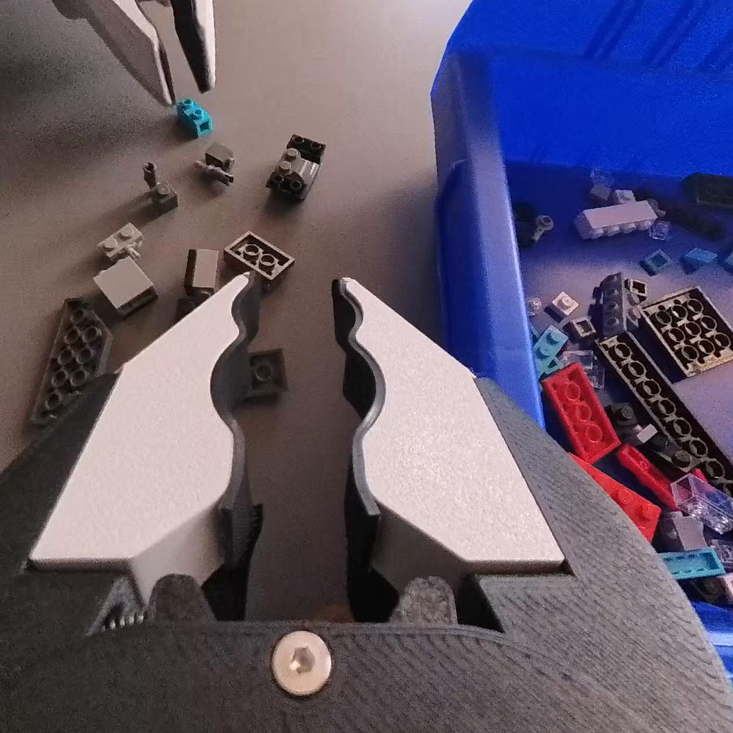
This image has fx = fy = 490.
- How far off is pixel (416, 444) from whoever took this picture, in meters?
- 0.084 m
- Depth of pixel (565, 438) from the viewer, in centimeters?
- 19.0 cm
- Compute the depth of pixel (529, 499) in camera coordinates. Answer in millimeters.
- 79 mm
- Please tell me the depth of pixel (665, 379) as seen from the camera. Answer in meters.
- 0.199 m
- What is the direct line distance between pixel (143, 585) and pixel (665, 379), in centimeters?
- 19.5 cm
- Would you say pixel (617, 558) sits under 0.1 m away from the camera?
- yes
